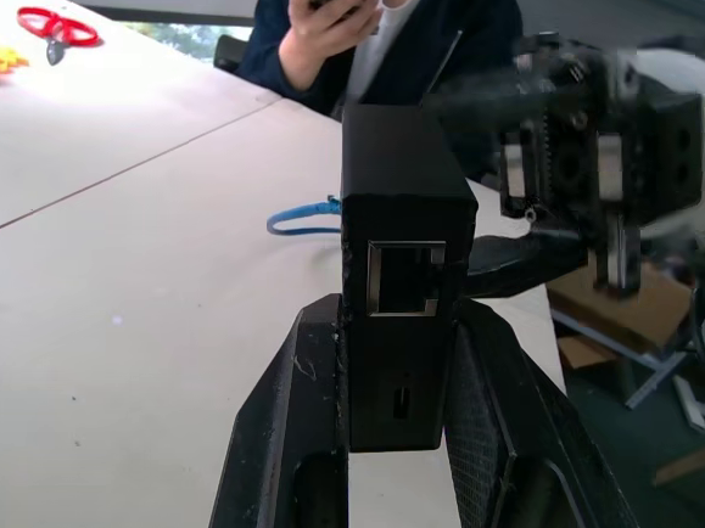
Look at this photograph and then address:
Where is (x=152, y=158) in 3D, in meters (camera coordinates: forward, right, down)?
(0.426, -0.178, -0.094)

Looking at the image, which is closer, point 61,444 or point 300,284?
point 61,444

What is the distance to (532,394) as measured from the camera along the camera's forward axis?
6.8 cm

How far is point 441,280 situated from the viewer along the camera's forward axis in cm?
8.0

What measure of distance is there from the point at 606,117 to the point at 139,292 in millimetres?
260

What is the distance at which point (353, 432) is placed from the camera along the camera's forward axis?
0.093 m

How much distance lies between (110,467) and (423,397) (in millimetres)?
171

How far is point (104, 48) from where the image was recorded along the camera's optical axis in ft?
1.995

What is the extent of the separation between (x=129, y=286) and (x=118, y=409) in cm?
9.0

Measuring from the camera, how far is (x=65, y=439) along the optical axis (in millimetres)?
202

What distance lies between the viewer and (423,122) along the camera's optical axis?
0.101 metres

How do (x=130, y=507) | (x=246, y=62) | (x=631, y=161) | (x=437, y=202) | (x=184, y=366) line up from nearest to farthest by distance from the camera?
(x=437, y=202)
(x=631, y=161)
(x=130, y=507)
(x=184, y=366)
(x=246, y=62)

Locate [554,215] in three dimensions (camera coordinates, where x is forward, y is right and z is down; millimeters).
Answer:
(146, 61, -15)

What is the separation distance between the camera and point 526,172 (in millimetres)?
145

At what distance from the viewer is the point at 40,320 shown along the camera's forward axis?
0.248 metres

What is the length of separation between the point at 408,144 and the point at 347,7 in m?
0.497

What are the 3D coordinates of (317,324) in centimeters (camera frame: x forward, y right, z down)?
(8.5, -0.6, 1.1)

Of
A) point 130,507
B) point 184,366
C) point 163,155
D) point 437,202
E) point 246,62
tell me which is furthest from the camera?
point 246,62

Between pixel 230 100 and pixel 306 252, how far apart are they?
0.331 metres

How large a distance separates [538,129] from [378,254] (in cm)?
8.4

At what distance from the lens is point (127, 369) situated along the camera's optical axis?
24.1cm

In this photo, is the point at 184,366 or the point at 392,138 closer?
the point at 392,138

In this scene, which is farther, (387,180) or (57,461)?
(57,461)
